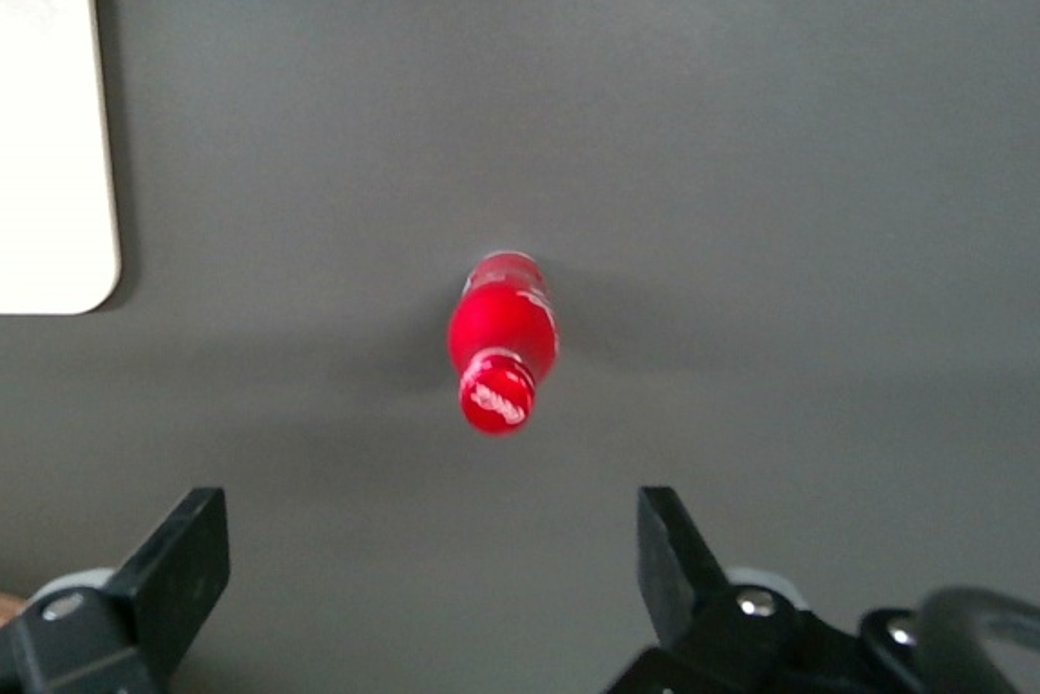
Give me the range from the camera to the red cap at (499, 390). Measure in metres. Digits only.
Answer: 0.248
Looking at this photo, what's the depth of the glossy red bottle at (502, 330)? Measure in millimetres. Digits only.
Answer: 285
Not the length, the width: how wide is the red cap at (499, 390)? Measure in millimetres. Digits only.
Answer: 26
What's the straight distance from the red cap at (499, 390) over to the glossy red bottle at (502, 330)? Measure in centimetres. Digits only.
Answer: 4.2
